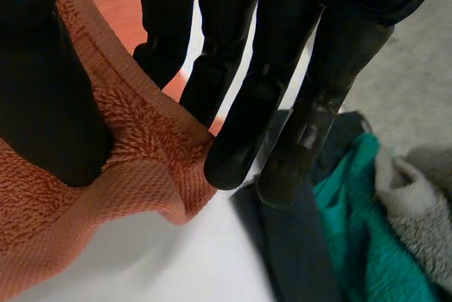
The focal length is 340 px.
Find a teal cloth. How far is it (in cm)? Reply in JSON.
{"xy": [380, 278], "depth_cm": 20.9}
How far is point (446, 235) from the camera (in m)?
0.187
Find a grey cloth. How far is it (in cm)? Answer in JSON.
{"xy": [418, 213], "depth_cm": 19.1}
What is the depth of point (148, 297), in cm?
18.2
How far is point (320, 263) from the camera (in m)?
0.228
